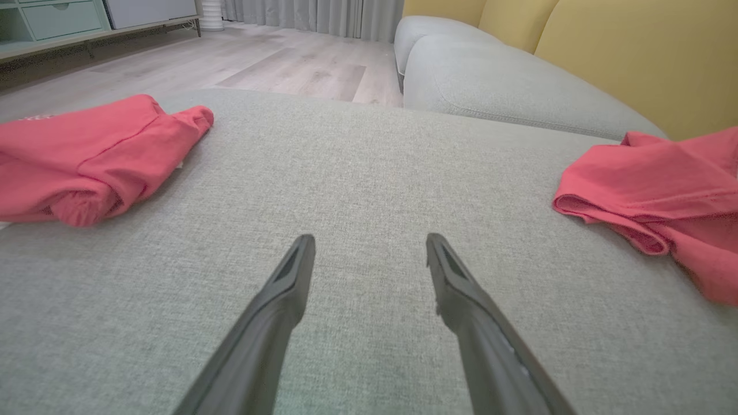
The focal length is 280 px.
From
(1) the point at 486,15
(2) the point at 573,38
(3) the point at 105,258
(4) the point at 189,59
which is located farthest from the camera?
(1) the point at 486,15

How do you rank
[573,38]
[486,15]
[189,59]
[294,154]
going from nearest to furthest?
[294,154] < [573,38] < [189,59] < [486,15]

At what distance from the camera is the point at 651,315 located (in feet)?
0.513

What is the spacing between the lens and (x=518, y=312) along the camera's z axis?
0.151 meters

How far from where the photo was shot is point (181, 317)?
0.439ft

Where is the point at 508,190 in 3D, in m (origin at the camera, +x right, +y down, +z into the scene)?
(0.113, -0.025, 0.231)

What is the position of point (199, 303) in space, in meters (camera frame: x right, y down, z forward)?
(-0.085, 0.042, 0.139)

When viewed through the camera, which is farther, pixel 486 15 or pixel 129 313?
pixel 486 15

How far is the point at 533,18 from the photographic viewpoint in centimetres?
136.8

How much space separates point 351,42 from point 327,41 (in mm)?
282

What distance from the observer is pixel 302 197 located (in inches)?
7.95

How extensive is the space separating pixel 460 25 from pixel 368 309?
7.244ft

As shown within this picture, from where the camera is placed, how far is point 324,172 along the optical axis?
22.6cm

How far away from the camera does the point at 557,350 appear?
0.139 metres

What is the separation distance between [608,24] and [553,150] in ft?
3.372

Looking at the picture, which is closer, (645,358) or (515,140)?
(645,358)

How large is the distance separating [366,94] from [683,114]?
1.327 m

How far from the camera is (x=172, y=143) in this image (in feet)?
0.649

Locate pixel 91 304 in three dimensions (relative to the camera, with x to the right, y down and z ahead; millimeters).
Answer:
(-138, 42, 133)

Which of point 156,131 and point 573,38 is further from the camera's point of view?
point 573,38

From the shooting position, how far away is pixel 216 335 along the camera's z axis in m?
0.130

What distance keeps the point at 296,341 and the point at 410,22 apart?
88.74 inches

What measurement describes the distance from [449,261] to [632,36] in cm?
117.7
